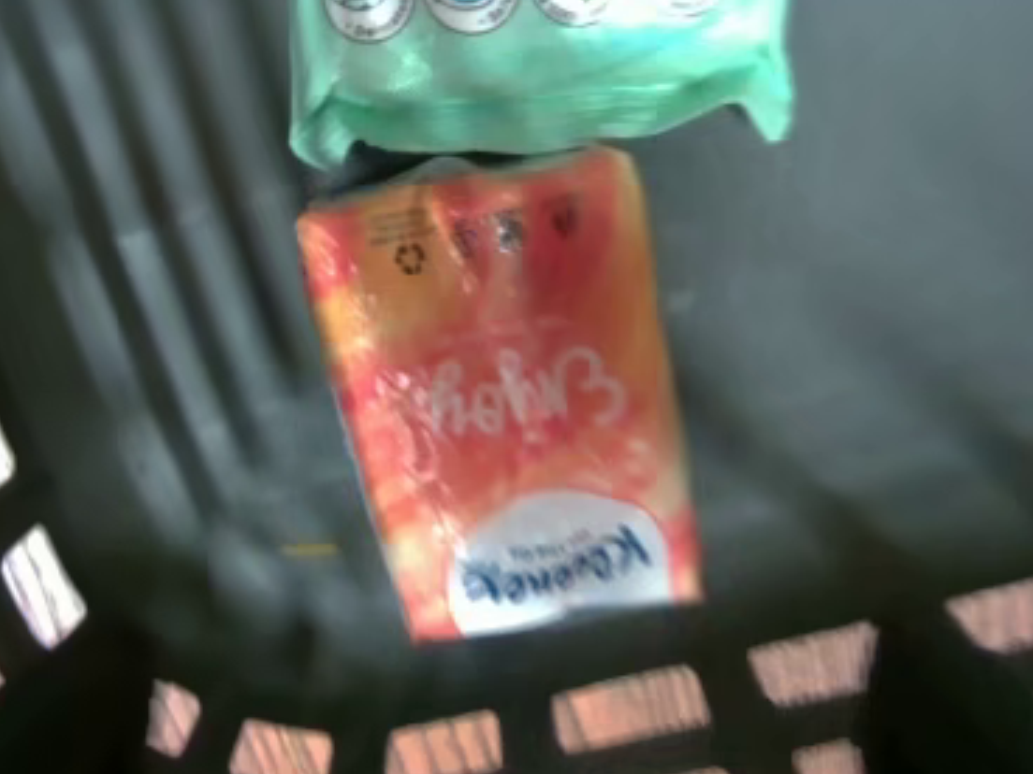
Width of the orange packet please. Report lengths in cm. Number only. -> 5.0
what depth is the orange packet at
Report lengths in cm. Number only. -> 13.3
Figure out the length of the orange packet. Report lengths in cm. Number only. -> 7.3
